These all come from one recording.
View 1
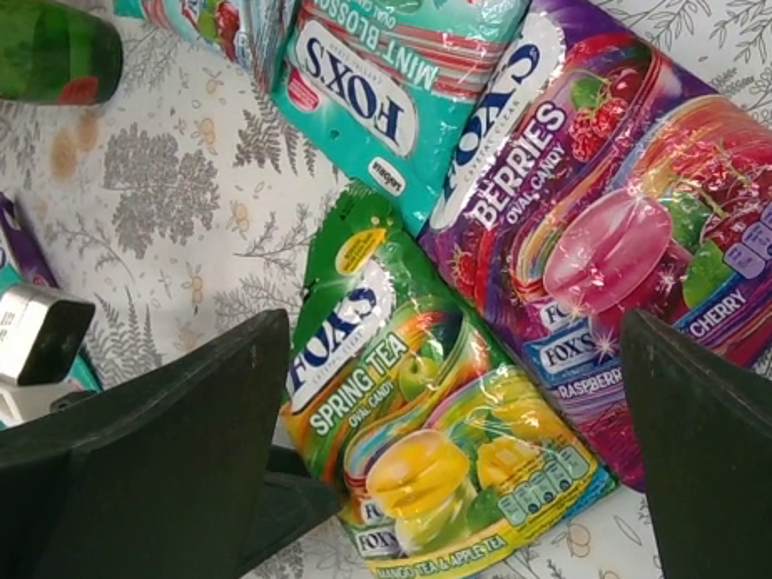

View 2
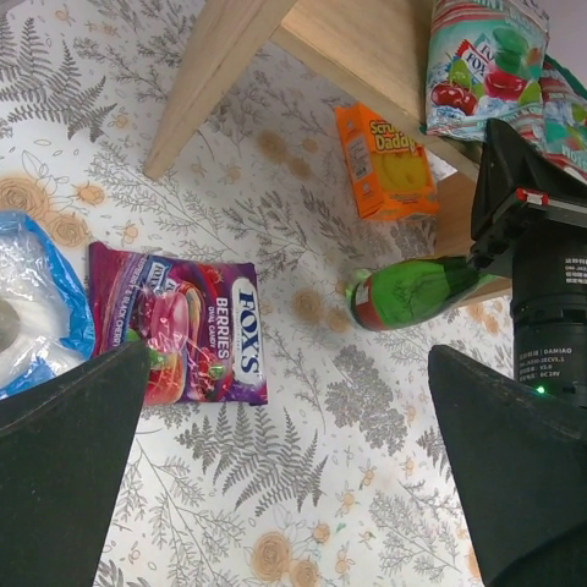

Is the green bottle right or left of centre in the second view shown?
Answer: right
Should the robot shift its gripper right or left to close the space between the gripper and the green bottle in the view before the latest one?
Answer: left
